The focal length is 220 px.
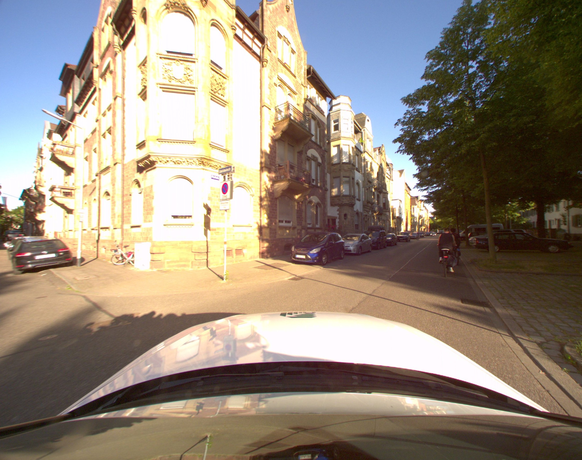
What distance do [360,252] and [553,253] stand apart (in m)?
12.1

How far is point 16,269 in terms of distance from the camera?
29.9 feet

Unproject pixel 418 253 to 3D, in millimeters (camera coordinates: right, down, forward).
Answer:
(9821, 1912, 17299)

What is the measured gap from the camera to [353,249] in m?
14.7

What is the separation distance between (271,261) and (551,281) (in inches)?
409

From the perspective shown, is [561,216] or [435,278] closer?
[435,278]

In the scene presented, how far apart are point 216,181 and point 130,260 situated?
518cm

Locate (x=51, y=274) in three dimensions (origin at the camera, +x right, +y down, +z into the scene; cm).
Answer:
(-965, 178, 862)

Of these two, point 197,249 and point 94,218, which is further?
point 94,218

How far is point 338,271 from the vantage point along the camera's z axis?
9.17 metres

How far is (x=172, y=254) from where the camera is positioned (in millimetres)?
9113

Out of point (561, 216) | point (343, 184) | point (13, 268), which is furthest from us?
point (561, 216)

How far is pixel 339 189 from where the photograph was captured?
24258mm

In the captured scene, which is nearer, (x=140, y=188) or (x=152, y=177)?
(x=152, y=177)

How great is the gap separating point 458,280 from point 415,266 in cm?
318

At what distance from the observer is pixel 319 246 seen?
10700 millimetres

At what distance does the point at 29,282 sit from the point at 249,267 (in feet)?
24.1

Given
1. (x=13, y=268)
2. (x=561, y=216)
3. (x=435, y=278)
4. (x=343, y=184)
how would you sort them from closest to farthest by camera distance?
1. (x=435, y=278)
2. (x=13, y=268)
3. (x=343, y=184)
4. (x=561, y=216)

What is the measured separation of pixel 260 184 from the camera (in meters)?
12.4

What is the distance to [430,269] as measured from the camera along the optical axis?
963 centimetres

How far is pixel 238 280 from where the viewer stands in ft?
23.8

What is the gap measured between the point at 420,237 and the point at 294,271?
133ft

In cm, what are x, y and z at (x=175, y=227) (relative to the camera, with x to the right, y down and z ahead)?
(-493, -5, 897)
